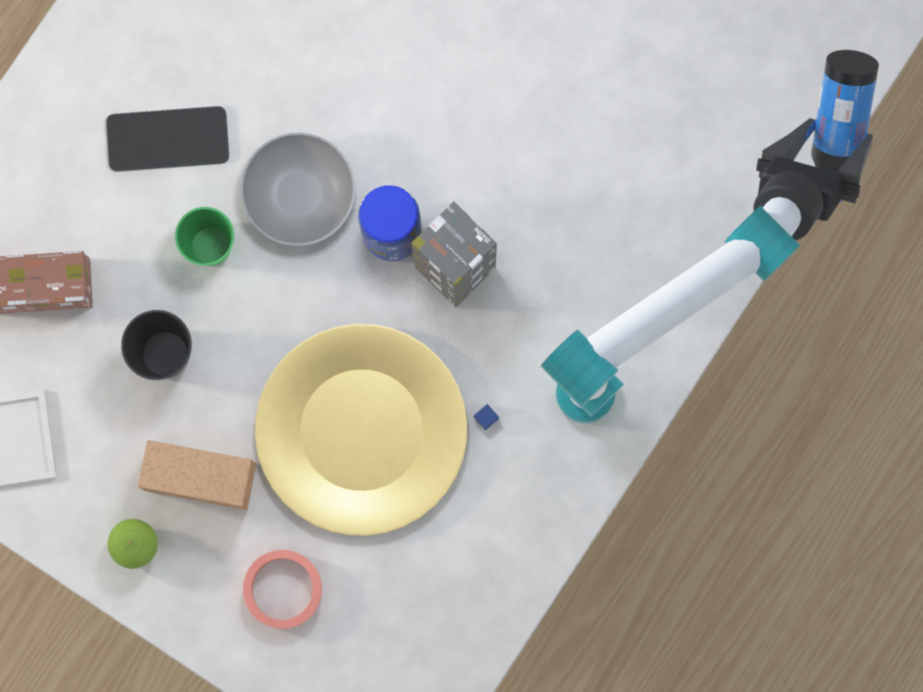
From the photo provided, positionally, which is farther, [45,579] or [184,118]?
[45,579]

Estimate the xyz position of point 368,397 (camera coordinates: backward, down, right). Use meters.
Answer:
(-3.585, 0.065, -0.117)

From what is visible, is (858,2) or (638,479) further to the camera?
(638,479)

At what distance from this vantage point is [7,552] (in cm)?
445.6

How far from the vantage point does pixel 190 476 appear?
11.471ft

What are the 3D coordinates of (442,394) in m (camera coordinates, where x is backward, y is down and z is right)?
(-3.576, 0.060, -0.023)

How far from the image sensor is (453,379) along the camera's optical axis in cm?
357.4

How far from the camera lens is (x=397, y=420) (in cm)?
358.2

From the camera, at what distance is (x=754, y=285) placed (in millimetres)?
3603

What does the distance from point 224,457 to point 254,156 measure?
0.38 m

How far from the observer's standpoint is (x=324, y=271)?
3608 mm

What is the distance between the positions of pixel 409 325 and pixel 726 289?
2.061ft

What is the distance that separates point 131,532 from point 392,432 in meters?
0.35

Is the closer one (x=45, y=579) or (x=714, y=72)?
(x=714, y=72)

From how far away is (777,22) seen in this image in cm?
364.1

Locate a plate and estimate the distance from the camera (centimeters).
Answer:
(361,429), 358.1 centimeters

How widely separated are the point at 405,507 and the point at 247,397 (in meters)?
0.24

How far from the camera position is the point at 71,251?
3612 mm
